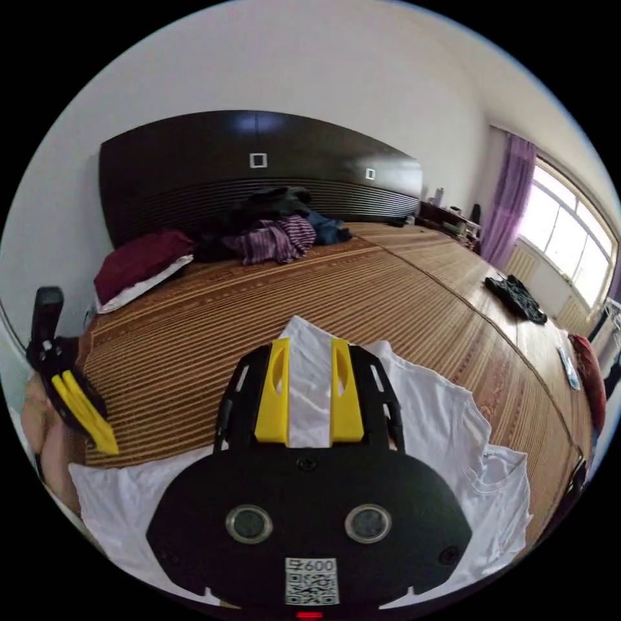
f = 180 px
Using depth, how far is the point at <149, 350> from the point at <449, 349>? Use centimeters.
71.0cm
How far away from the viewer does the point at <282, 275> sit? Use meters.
0.535m
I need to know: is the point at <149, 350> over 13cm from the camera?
yes
